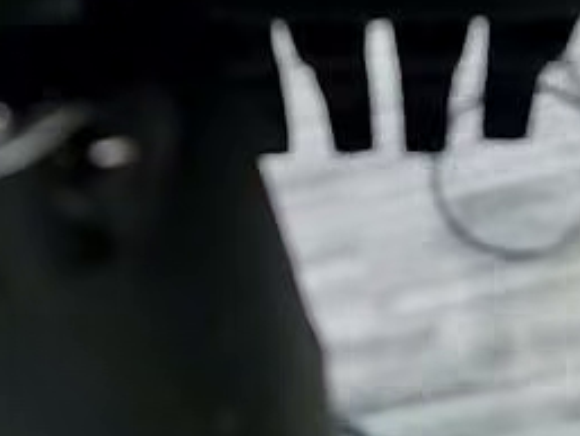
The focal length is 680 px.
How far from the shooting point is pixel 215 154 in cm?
7.4

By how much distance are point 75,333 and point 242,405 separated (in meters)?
0.02

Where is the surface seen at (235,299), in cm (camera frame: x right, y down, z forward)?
(-0.6, 0.9, 7.9)

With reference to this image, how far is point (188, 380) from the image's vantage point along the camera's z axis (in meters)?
0.08

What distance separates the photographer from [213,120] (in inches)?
2.90

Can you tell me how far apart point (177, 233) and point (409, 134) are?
2.29 inches

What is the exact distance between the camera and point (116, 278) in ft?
0.23

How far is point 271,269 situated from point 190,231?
0.047 feet

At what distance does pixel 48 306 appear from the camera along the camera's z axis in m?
0.07

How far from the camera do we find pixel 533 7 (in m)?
0.06

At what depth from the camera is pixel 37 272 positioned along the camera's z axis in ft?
0.22

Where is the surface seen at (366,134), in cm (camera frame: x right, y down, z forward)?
(1.4, -1.5, 11.9)

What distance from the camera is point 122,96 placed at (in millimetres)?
66

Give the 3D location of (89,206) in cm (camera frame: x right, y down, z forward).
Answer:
(-1.7, -0.1, 6.6)

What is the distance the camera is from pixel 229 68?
0.244 feet
